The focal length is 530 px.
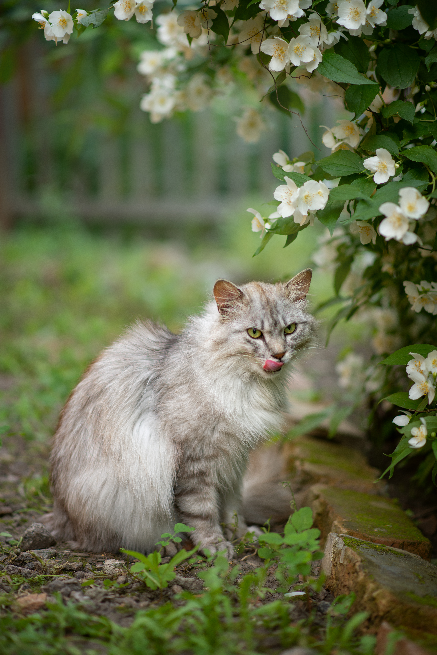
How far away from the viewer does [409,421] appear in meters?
2.10

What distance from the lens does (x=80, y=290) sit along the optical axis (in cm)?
646

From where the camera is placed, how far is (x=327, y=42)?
6.77ft

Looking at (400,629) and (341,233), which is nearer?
(400,629)

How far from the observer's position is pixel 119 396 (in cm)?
254

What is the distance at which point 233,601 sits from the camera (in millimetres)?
1966

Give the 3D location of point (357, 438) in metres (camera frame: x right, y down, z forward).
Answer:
(1.00, 0.80, 3.79)

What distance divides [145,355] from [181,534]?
35.6 inches

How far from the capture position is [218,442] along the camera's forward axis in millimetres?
2443

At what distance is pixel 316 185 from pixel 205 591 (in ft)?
5.44

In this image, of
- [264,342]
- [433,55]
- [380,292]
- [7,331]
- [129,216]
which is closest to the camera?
[433,55]

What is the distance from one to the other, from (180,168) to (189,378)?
770 cm

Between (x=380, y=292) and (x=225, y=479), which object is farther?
(x=380, y=292)

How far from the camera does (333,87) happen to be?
2553 millimetres

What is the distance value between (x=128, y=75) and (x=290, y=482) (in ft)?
12.6

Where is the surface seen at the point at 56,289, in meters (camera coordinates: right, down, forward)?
(-1.99, -0.46, 6.48)

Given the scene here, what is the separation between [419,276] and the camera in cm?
268

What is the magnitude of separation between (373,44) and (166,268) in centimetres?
563

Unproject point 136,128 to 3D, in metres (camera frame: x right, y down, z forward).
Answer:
(-1.40, -3.41, 9.05)

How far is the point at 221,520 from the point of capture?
9.14ft

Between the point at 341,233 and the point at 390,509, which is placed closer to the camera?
the point at 390,509

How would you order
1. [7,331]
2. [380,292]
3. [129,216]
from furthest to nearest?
[129,216]
[7,331]
[380,292]

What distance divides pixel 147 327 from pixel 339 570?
5.04 feet
